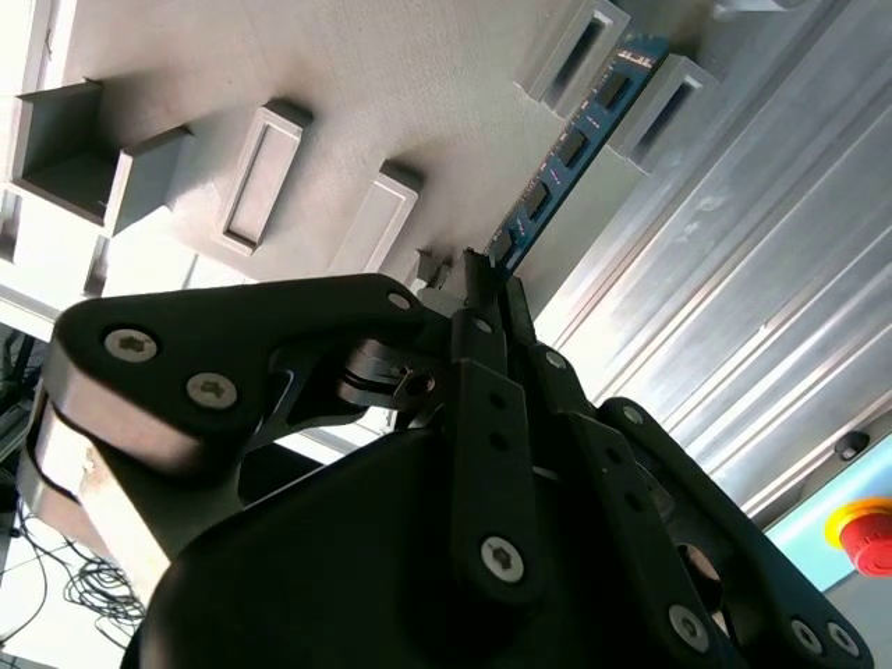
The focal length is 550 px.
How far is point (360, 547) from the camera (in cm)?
6.7
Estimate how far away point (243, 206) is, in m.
0.216
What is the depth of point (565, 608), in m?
0.072
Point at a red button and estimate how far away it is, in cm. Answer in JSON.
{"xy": [866, 537], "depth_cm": 25.1}
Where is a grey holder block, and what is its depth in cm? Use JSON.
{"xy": [276, 126], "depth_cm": 19.7}
